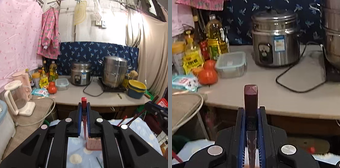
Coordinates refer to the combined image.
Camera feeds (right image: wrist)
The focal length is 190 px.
Set the gripper width for the lidded box at x=231, y=64: how wide is it? Give it in meters. Format: JSON
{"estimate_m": 0.152}

Which is nearer in depth, the lidded box at x=231, y=64 or the counter at x=326, y=103? Format: JSON
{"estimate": "counter"}

